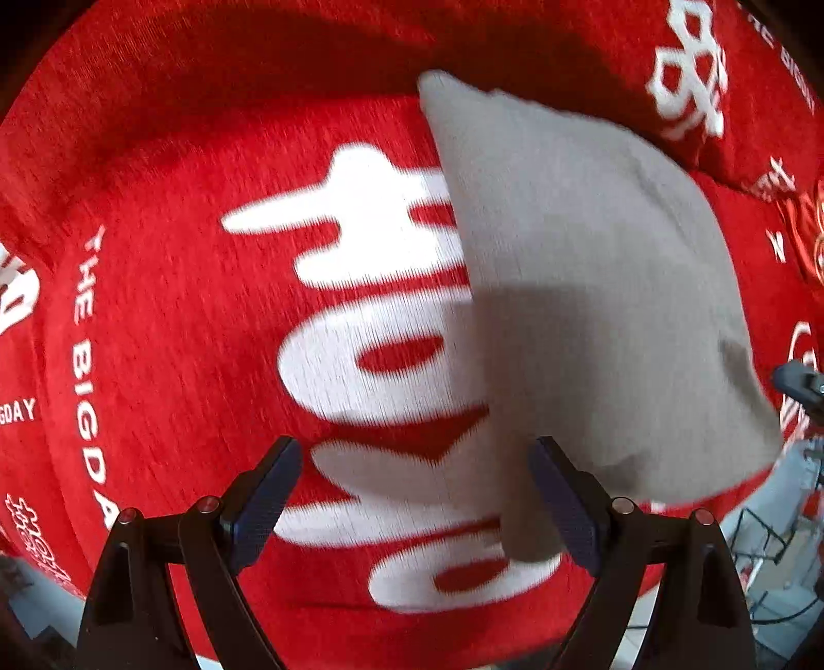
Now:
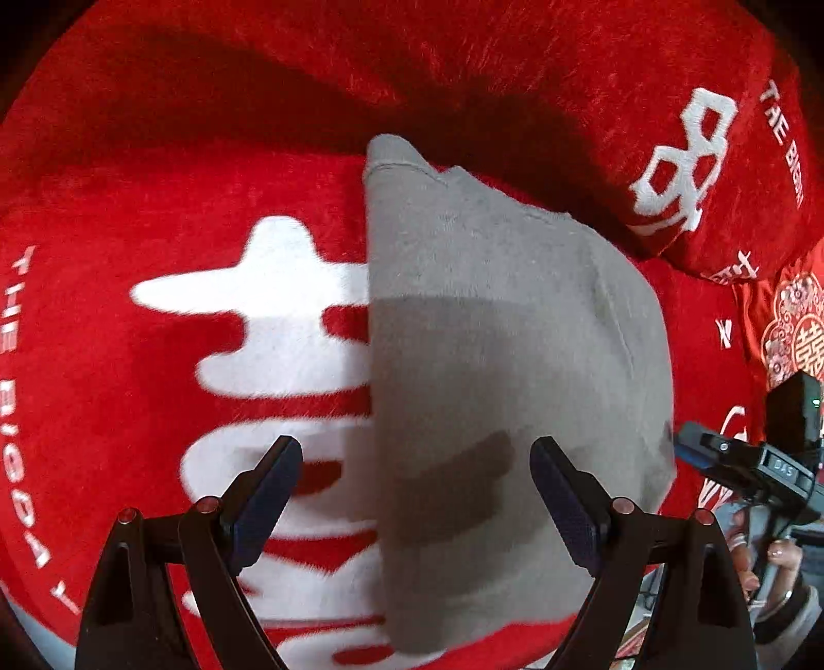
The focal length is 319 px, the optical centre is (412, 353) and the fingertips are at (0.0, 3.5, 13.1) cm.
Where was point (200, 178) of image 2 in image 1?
[273, 130]
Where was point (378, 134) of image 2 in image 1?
[426, 72]
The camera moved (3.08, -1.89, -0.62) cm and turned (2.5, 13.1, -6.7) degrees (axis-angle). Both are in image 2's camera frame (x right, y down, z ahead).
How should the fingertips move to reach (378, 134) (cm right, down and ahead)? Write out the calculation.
Match in image 1: (426, 72)
Lens distortion: too large to triangulate
Depth ≈ 17.5 cm
Right of the camera ≈ -2.3 cm
Down from the camera ≈ -14.6 cm
Offset = (right, down, depth) - fingertips = (-2.3, -14.6, 17.5) - (0.0, 3.5, 13.1) = (-2.3, -18.1, 4.4) cm
Between the fingers? no
